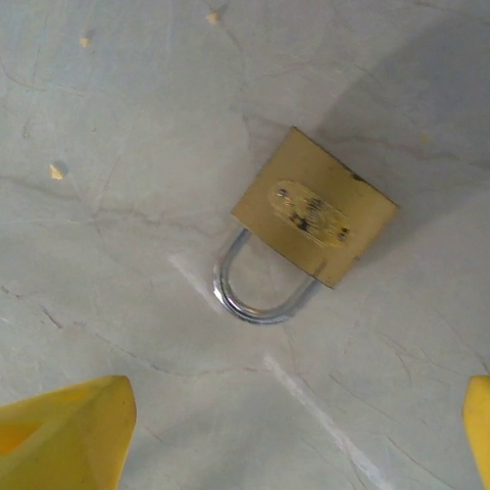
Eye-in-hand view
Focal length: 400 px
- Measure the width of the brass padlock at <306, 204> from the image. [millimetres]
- 46 millimetres
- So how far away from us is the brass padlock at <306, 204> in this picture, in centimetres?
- 14.1 centimetres
